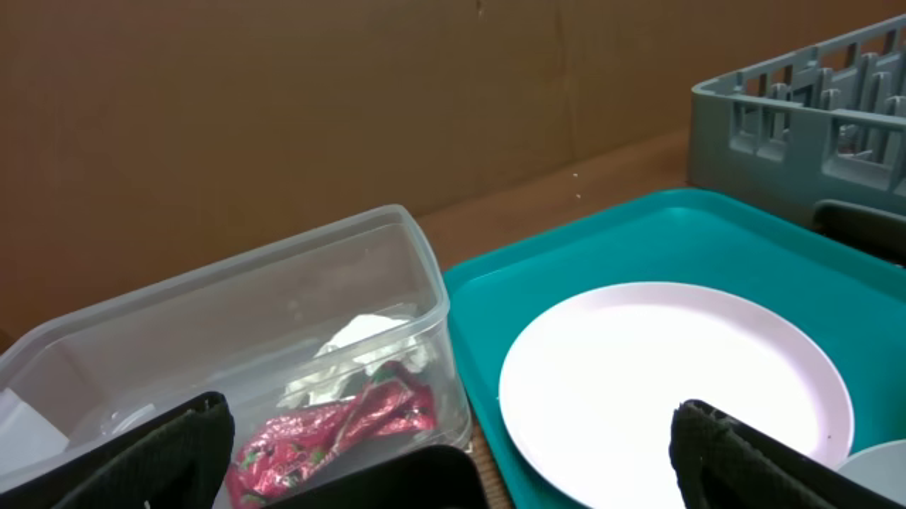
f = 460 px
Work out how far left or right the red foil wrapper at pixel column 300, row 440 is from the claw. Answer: left: 3.8 inches
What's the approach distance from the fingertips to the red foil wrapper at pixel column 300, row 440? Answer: approx. 5.5 inches
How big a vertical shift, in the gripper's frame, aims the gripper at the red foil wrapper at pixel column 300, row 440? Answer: down: 6.4 inches
